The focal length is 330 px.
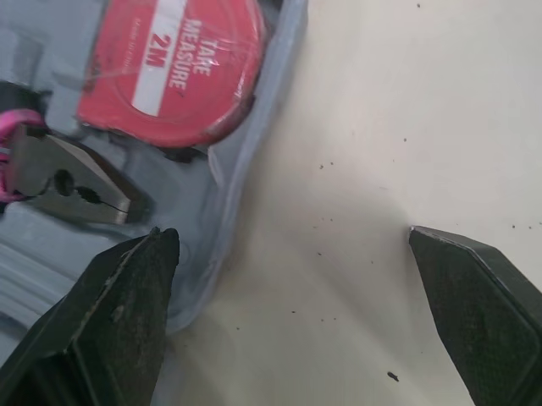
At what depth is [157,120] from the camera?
0.315 ft

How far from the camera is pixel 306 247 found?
0.11m

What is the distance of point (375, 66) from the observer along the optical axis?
0.10 meters

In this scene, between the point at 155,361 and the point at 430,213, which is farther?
the point at 430,213

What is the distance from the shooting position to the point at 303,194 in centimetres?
10.8

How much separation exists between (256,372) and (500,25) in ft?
0.43

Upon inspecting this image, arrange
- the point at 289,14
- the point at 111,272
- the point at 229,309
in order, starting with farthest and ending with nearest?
the point at 229,309, the point at 289,14, the point at 111,272

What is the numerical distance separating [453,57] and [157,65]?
8.6cm

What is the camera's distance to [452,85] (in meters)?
0.10

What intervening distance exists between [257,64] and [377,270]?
0.228ft

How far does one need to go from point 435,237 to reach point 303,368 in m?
0.06

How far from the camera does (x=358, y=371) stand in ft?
0.34

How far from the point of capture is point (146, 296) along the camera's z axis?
0.07m

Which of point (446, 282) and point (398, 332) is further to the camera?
point (398, 332)

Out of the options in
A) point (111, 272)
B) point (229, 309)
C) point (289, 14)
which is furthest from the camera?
point (229, 309)

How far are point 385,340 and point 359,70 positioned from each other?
0.08 metres

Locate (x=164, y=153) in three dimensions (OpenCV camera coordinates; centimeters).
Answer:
(-3.5, -1.7, 10.9)

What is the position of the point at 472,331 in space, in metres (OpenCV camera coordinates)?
(0.042, 0.027, 0.070)

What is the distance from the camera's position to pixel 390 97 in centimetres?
10.1

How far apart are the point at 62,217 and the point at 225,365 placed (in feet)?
0.25

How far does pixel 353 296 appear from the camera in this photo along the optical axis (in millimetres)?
105

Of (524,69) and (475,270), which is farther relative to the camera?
(524,69)

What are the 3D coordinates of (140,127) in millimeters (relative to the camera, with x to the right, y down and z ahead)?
(-39, -23, 98)
